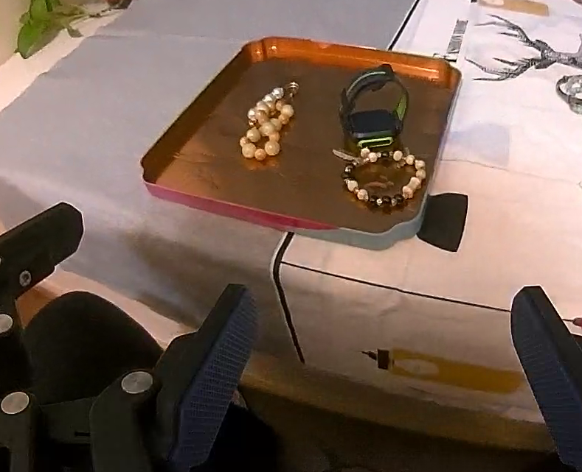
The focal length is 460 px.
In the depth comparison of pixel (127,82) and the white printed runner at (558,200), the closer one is the white printed runner at (558,200).
